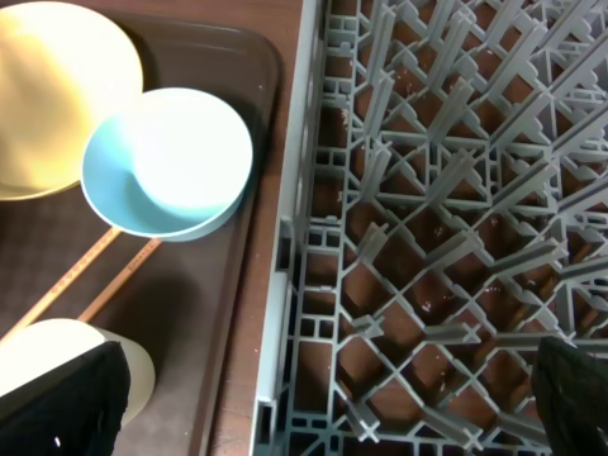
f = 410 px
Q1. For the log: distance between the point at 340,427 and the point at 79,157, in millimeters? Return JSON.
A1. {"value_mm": 296}

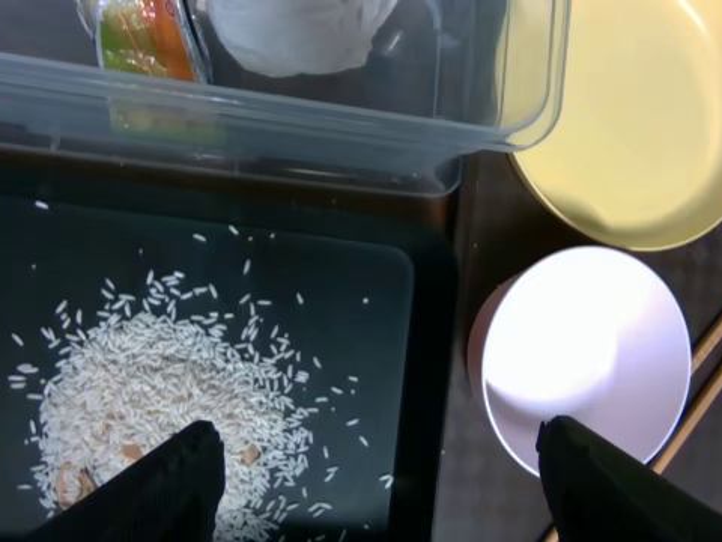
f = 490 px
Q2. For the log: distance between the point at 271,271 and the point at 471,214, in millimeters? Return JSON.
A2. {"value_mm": 115}

